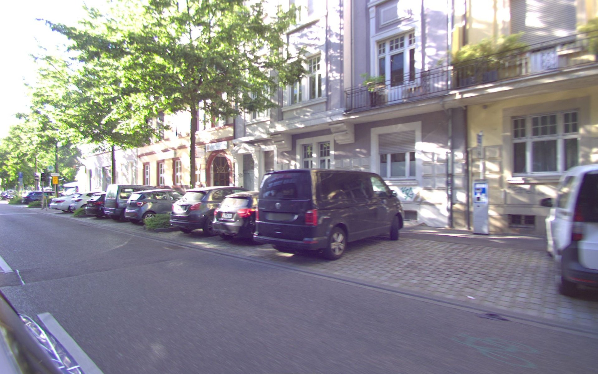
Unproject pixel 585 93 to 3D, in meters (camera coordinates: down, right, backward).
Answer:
(-2.49, 8.10, -8.64)

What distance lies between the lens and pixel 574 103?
8.80m

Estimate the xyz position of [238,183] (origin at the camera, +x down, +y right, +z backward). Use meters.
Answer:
(-0.17, -3.38, -18.77)

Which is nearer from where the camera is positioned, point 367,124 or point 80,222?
point 367,124

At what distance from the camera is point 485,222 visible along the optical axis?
947 cm

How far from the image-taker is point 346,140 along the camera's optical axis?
1344 centimetres

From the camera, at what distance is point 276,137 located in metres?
15.6

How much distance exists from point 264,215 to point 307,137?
9.03 m

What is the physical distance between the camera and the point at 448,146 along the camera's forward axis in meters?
11.0

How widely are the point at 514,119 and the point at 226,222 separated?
31.1 ft

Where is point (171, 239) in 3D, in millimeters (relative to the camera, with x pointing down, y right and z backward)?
(1710, -4057, -10219)

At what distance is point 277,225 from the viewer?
6.57m

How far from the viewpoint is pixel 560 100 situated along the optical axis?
8994 millimetres

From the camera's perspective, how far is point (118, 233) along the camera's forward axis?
39.8 feet

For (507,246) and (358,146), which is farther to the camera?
(358,146)

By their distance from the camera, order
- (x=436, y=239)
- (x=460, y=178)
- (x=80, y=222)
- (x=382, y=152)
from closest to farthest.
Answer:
(x=436, y=239), (x=460, y=178), (x=382, y=152), (x=80, y=222)

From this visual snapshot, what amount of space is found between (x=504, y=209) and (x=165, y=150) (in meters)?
23.1

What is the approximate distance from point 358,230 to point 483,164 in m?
5.43

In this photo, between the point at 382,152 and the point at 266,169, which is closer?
the point at 382,152

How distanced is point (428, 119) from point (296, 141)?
645cm

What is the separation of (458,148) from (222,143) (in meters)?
13.9

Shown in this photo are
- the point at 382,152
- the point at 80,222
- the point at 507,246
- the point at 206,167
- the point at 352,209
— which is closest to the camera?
the point at 352,209

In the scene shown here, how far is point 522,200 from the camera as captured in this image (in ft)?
31.4
